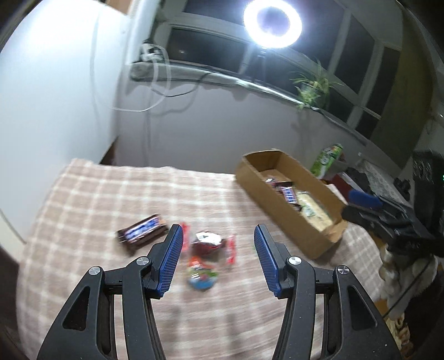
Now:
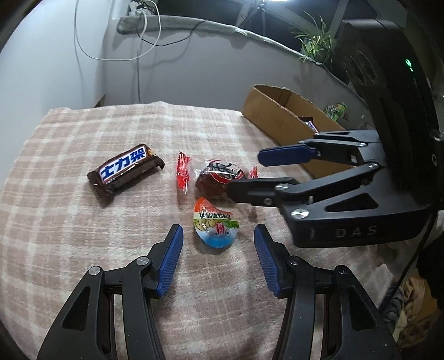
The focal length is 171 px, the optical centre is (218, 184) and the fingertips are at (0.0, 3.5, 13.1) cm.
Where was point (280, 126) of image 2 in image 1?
[262, 194]
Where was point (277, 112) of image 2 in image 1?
[259, 183]
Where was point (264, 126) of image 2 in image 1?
[250, 191]
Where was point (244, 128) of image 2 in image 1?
[233, 194]
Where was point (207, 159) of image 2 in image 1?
[202, 226]
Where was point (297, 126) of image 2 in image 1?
[274, 196]
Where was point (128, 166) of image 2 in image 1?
[146, 231]
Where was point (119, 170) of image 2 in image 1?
[140, 233]
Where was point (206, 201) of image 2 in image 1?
[196, 259]
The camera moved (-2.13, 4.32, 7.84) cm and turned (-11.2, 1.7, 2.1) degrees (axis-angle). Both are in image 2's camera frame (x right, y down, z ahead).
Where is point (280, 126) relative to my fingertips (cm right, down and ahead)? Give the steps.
Match in image 1: (262, 194)
Lens distortion: too large to triangulate
Depth by eye ~ 24.4 cm
Right of the camera ~ 9.6 cm
Down from the camera ~ -9.0 cm
Offset = (right, down, depth) - fingertips = (9.6, -9.0, 24.4) - (0.0, 3.5, 13.1) = (9.6, -12.5, 11.3) cm
Would the fingertips close on that exact spot? no
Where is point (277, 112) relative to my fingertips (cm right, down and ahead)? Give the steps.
Match in image 1: (259, 183)
Lens distortion: too large to triangulate
Depth by eye ~ 23.4 cm
Right of the camera ~ 8.9 cm
Down from the camera ~ -11.0 cm
Offset = (right, down, depth) - fingertips = (8.9, -11.0, 23.4) - (0.0, 3.5, 13.1) = (8.9, -14.5, 10.3) cm
Would the fingertips close on that exact spot? no
